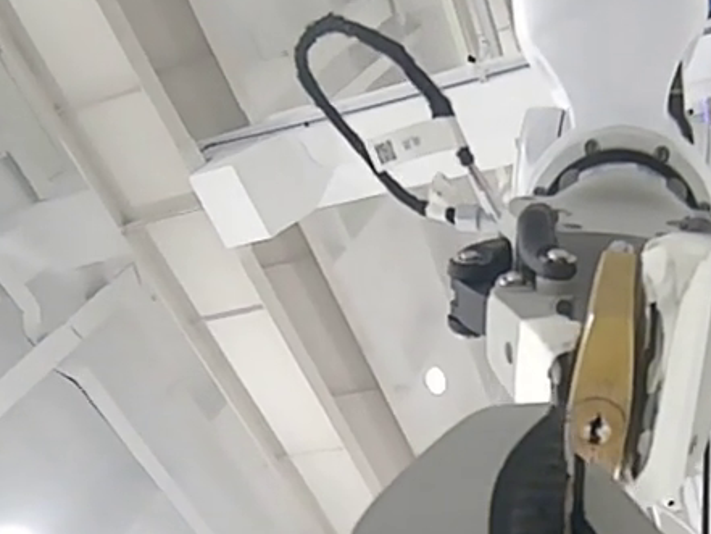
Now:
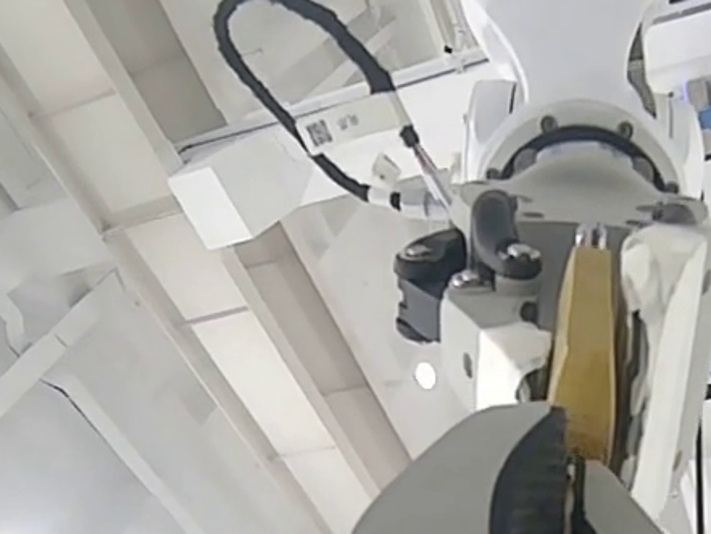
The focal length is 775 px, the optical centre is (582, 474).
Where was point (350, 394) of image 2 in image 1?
[362, 396]
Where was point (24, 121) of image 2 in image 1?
[53, 114]
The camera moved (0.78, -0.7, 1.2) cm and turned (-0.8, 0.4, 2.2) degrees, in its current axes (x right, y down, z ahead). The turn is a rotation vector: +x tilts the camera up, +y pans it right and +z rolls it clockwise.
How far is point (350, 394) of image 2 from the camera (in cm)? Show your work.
Match in image 1: (362, 396)
Lens distortion: small
Without the rotation = (362, 396) rotated by (0.8, -0.4, -2.2) degrees = (353, 394)
Shift in x = 353 - 350 = 3 px, too small to triangulate
Depth ≈ 437.4 cm
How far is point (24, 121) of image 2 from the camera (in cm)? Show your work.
Match in image 1: (53, 114)
Lens distortion: too large to triangulate
Depth ≈ 290.6 cm
